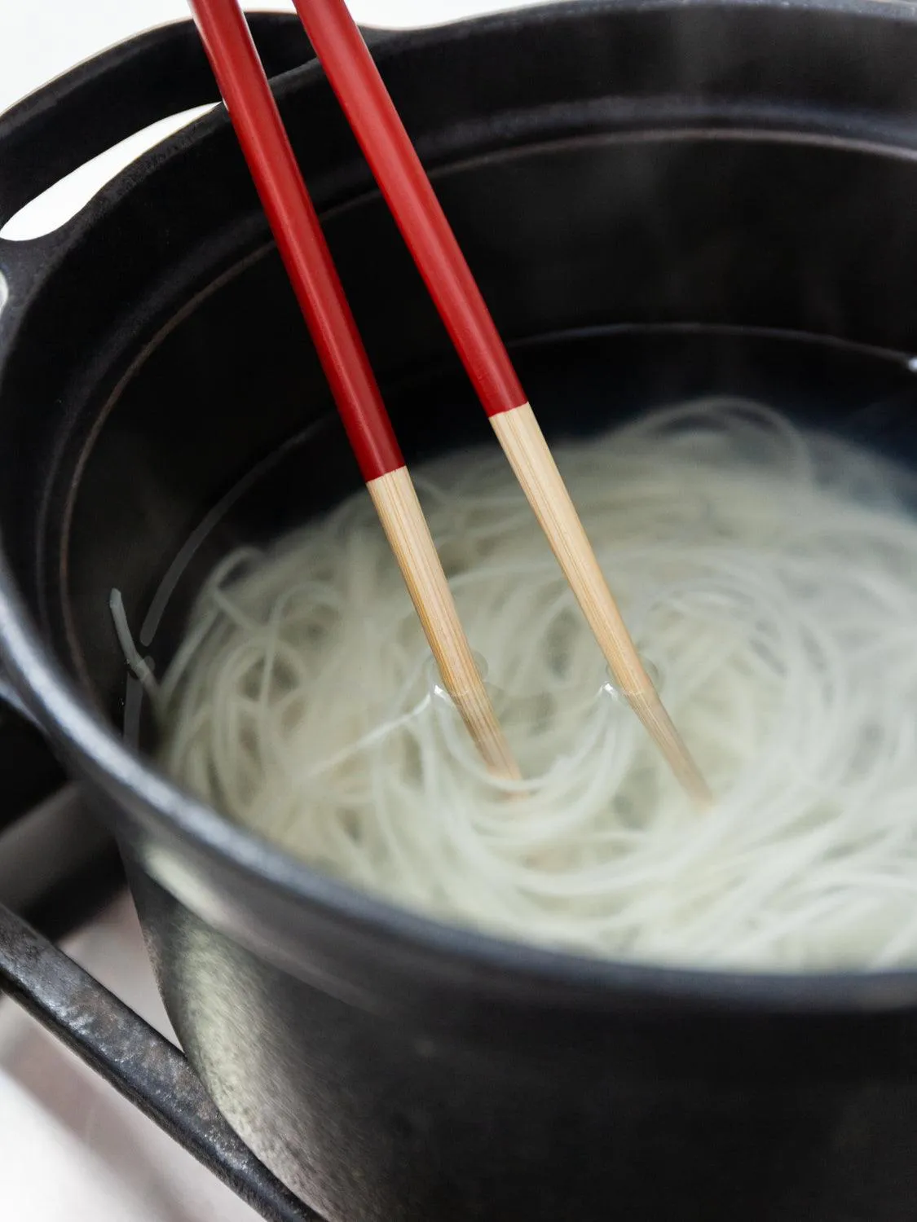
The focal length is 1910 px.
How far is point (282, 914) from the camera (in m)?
0.294
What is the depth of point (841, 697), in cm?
44.4
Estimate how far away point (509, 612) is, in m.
0.470
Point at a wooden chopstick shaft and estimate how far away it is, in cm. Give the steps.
Pixel: (589, 586)
Edges: (505, 415), (699, 803)
Size in the image = √((699 - 505)² + (803 - 415)²) = 434 px
Actual size ≈ 9.5 cm
Distance = focal length × actual size / size in the image = 1910 × 9.5 / 434 = 41.8 cm
